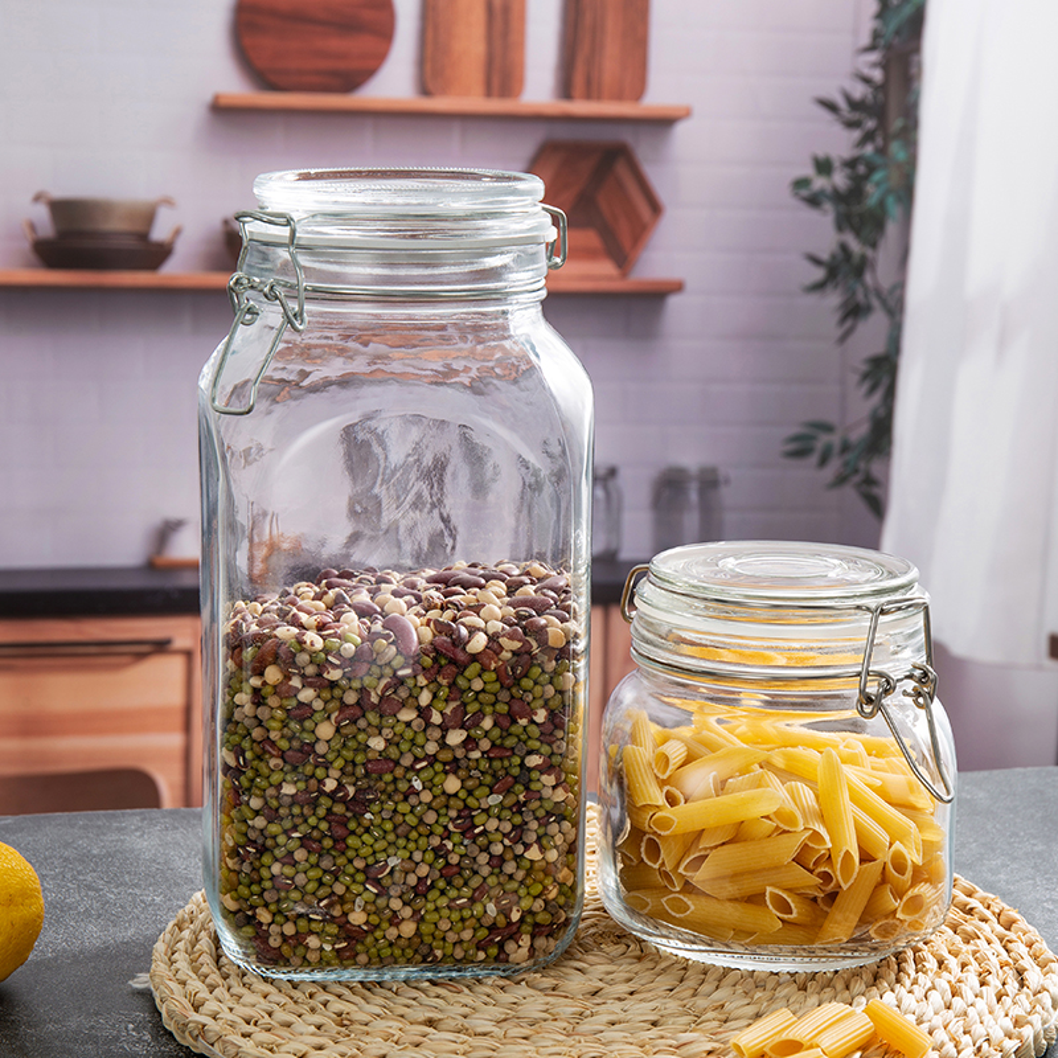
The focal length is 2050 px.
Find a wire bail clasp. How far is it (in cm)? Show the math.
Location: (917, 692)
Opposite edges: (882, 605), (940, 800)
Span in the image = sqrt((940 - 882)**2 + (800 - 605)**2) = 203 px
Actual span ~ 7.0 cm
Depth = focal length * actual span / span in the image = 2050 * 7.0 / 203 = 70.7 cm
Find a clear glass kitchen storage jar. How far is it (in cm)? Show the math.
Location: (392, 581)
Opposite edges: (392, 971), (398, 171)
Span in the image = sqrt((398 - 392)**2 + (971 - 171)**2) = 800 px
Actual span ~ 27.1 cm
Depth = focal length * actual span / span in the image = 2050 * 27.1 / 800 = 69.4 cm
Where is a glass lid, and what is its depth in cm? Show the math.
Location: (776, 609)
Opposite edges: (623, 603), (925, 611)
Span in the image = sqrt((925 - 623)**2 + (611 - 603)**2) = 302 px
Actual span ~ 10.3 cm
Depth = focal length * actual span / span in the image = 2050 * 10.3 / 302 = 69.9 cm
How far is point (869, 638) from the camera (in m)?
0.683
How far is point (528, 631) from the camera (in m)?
0.693
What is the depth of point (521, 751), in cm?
69.6
